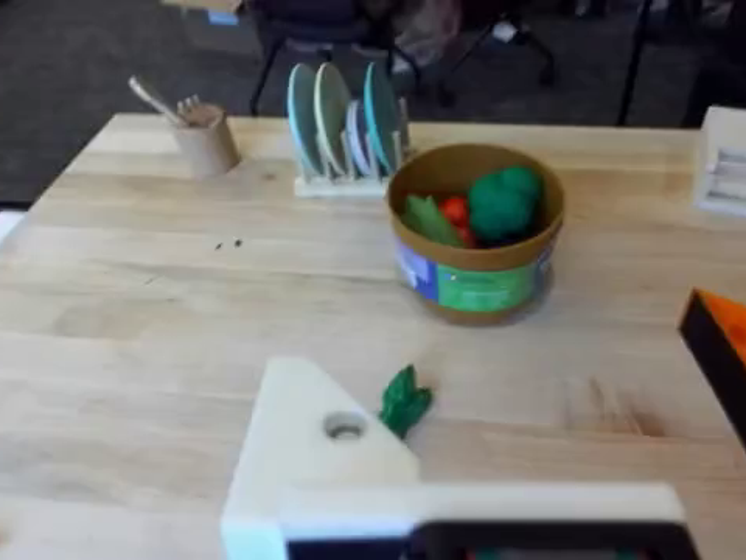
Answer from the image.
For the bucket, the width is 0.12 metres.
Between the holder and the vegetable, the one lying at greater depth is the holder.
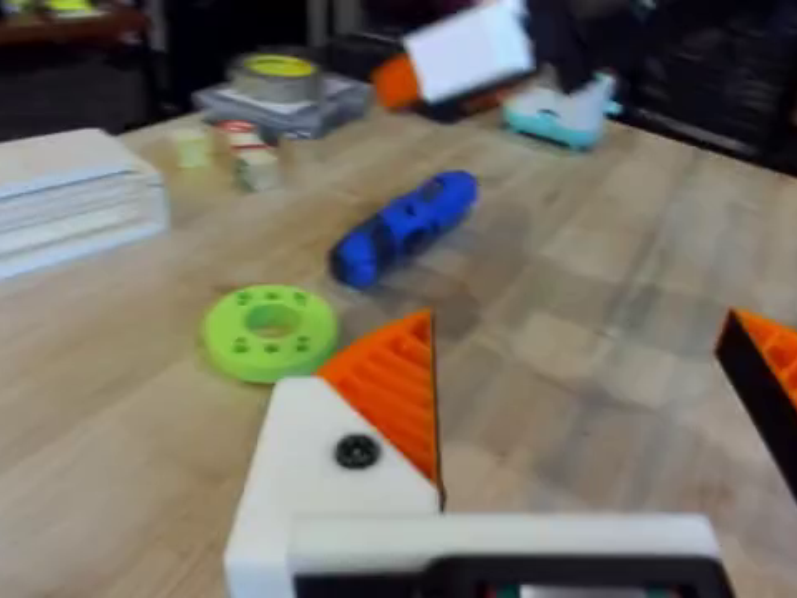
For the blue screwdriver, the width is 0.05 metres.
